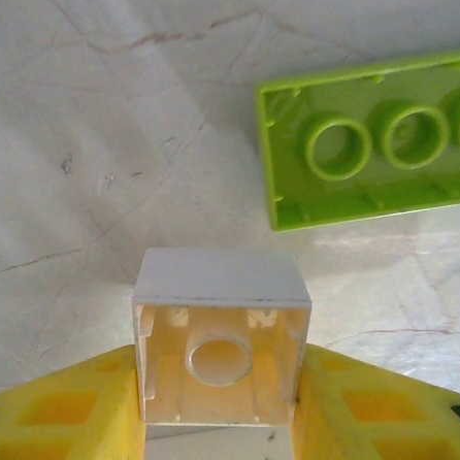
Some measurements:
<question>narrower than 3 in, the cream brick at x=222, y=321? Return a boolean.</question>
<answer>true</answer>
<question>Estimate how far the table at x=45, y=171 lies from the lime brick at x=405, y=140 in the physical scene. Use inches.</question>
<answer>The distance is about 3.2 in.</answer>
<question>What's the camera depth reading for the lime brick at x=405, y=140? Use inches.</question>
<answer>Roughly 3.4 in from the viewpoint.</answer>
